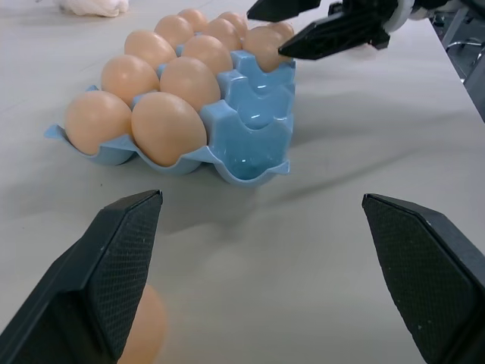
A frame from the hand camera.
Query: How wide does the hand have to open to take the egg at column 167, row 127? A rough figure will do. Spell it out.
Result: Thirty-seven millimetres
